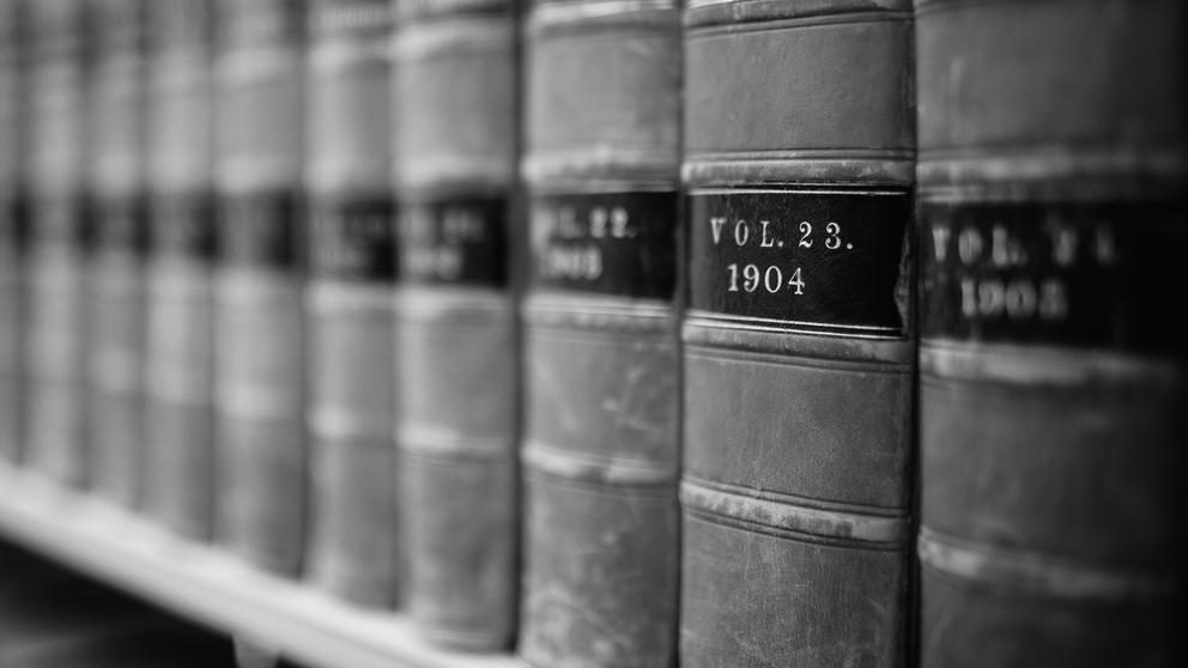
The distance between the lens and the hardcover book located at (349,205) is 45.5 cm.
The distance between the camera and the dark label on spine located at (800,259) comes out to 35.0 cm.
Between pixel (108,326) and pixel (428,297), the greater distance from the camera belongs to pixel (108,326).
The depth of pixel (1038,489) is 31.0 cm.
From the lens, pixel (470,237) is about 42.2 cm away.
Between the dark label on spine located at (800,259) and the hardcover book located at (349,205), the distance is 15.1 cm.
